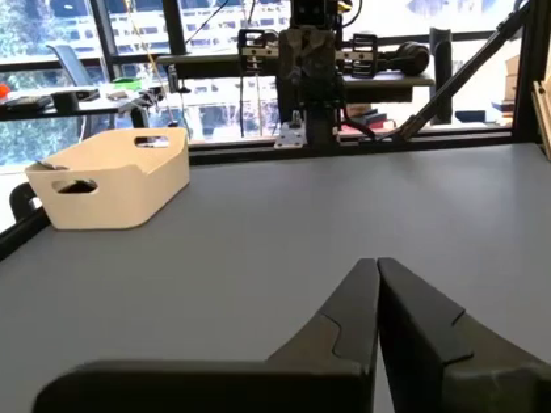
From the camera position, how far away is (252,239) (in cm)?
48.5

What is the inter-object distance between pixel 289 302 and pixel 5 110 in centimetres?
211.0

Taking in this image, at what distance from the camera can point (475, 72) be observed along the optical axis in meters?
0.672

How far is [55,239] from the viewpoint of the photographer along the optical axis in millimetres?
544

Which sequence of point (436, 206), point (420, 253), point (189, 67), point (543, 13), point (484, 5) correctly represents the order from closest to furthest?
point (420, 253)
point (436, 206)
point (543, 13)
point (189, 67)
point (484, 5)

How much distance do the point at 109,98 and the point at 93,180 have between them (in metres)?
1.808

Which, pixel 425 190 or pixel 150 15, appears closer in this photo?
pixel 425 190

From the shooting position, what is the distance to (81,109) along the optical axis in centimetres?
201.6

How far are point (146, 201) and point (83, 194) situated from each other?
0.069m

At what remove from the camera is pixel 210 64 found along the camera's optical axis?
122.2cm

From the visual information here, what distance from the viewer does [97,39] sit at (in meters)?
3.256

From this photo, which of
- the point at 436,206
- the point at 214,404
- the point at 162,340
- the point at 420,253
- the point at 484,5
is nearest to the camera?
the point at 214,404

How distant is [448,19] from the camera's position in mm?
3036

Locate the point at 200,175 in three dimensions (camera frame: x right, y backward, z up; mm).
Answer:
(-119, -712, 51)

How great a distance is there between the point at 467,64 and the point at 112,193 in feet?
1.848

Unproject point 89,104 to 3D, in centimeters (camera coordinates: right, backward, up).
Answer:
(-85.3, -210.1, 47.8)

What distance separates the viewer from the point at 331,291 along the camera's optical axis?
14.84 inches

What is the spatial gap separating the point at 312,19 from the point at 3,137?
352.7cm

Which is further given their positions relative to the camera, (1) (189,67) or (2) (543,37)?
(1) (189,67)

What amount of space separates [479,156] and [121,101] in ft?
6.003

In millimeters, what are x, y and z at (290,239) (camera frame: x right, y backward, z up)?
(18, -474, -36)

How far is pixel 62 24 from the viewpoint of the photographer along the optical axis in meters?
3.194

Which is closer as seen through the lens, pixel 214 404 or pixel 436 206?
pixel 214 404
